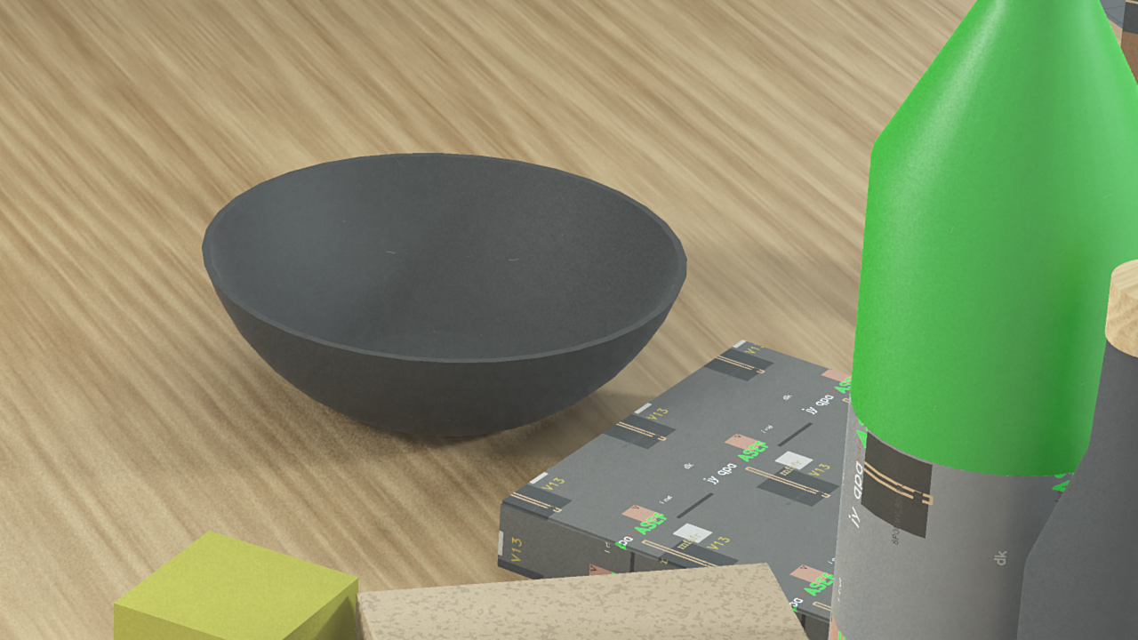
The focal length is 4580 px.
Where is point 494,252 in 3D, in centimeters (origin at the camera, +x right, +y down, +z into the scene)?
(-2.8, -2.6, 173.0)

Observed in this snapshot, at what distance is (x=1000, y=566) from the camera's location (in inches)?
52.06

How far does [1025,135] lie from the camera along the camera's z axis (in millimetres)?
1276

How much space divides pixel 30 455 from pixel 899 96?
1.595 ft

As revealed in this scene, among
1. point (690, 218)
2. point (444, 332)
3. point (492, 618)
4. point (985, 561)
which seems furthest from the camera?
point (690, 218)

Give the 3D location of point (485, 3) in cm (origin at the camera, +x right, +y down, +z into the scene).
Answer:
(-3.7, -13.9, 201.4)

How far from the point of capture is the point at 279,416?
1653mm

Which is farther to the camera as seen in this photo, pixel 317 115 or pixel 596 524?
pixel 317 115

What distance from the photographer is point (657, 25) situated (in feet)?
6.57

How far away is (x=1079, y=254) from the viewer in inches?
50.41

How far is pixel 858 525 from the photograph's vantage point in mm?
1346

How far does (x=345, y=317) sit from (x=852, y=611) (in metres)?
0.40

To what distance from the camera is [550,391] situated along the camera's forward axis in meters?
1.61

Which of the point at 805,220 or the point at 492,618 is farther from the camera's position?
the point at 805,220

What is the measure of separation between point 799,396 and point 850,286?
149 millimetres

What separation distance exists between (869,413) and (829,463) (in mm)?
260

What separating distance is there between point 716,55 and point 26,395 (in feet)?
1.42

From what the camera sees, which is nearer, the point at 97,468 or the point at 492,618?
the point at 492,618

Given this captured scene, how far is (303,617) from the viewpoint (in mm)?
1415

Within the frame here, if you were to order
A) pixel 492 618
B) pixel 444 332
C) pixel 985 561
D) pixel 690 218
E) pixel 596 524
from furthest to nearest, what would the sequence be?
pixel 690 218, pixel 444 332, pixel 596 524, pixel 492 618, pixel 985 561

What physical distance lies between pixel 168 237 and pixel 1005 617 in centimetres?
54.7

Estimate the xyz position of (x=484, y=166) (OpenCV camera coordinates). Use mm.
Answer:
(-32, -58, 1733)

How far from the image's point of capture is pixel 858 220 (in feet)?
6.00
